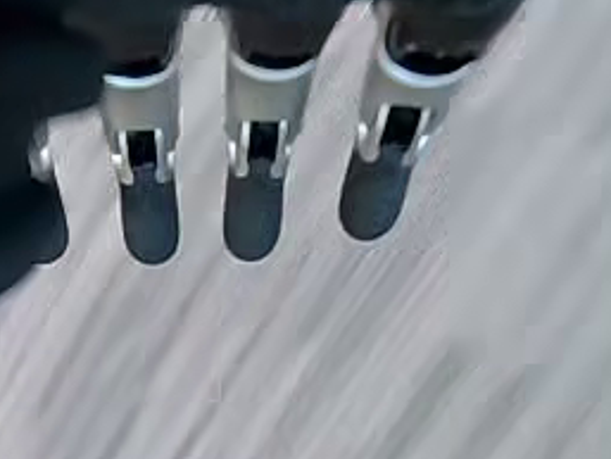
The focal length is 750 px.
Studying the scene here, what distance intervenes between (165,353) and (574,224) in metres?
0.428

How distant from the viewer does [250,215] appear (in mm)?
176

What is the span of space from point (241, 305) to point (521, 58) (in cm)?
34.0

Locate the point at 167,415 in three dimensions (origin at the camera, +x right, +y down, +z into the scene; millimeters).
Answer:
(-148, 206, 830)

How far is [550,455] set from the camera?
2.065 feet

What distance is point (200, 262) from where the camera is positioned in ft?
2.961

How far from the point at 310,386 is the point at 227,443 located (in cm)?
11.0

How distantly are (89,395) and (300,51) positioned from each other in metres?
0.860

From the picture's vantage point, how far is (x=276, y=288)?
82.7cm

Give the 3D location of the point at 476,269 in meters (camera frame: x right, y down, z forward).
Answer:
(0.146, 0.040, 0.726)

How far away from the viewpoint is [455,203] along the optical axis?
76.7 cm

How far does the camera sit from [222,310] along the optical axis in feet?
2.802

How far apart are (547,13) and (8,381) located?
0.759 metres

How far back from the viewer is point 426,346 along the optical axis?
71.7cm

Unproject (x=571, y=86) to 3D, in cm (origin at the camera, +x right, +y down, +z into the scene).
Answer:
(21.7, -11.2, 76.3)

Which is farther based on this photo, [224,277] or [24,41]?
[224,277]

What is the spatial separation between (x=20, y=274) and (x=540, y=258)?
2.225 feet

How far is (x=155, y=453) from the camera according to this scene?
81.8cm

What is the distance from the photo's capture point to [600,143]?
0.727m
